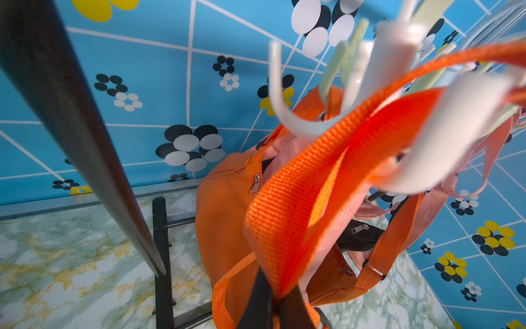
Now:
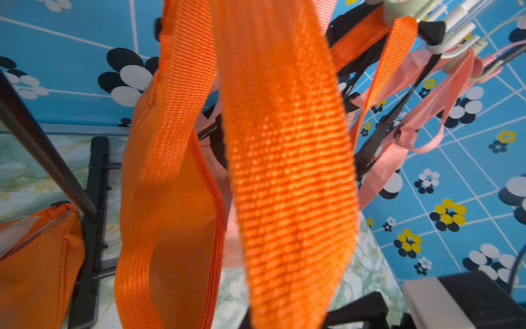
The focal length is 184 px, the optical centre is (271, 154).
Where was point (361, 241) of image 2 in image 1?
[400, 267]
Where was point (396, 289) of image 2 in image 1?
[444, 318]
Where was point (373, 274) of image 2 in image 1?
[418, 303]
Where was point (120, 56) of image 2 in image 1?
[175, 131]
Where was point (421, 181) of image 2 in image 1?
[458, 202]
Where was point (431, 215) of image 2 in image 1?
[474, 237]
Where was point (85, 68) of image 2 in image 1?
[147, 144]
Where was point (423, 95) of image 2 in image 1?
hidden
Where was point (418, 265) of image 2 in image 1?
[466, 290]
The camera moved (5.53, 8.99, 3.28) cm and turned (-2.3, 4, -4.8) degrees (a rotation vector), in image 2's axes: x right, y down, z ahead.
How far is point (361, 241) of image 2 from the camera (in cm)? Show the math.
Same point in image 1: (400, 267)
Lens distortion: small, but non-square pixels can throw off triangulation
Estimated depth: about 66.6 cm
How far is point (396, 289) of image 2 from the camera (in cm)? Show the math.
Same point in image 1: (444, 318)
Lens distortion: small, but non-square pixels can throw off triangulation
Estimated depth: about 63.1 cm
